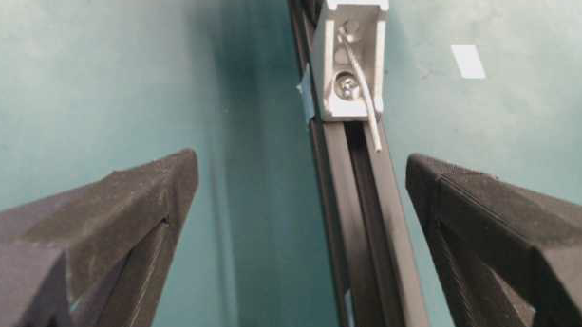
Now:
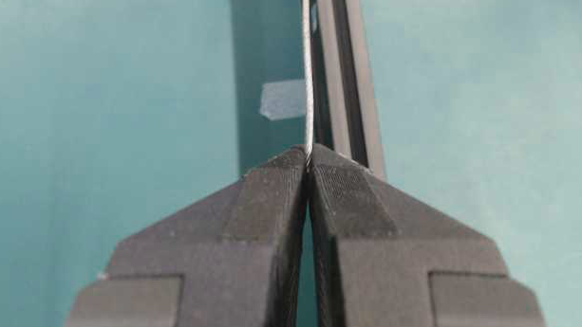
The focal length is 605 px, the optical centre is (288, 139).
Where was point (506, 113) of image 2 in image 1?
out of view
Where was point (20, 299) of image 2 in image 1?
out of view
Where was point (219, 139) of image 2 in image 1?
out of view
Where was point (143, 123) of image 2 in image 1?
out of view
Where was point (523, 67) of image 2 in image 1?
out of view
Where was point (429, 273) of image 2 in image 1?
on the gripper
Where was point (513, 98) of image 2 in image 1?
out of view
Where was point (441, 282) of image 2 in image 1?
on the gripper
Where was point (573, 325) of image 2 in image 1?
out of view
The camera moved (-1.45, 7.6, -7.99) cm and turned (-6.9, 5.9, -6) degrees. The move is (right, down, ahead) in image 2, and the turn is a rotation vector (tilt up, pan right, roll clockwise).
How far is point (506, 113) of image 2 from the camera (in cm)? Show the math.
Match in image 1: out of view, so can't triangulate
Estimated depth ≈ 29.5 cm
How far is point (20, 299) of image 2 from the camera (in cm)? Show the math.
Match in image 1: out of view, so can't triangulate
Estimated depth ≈ 20.6 cm
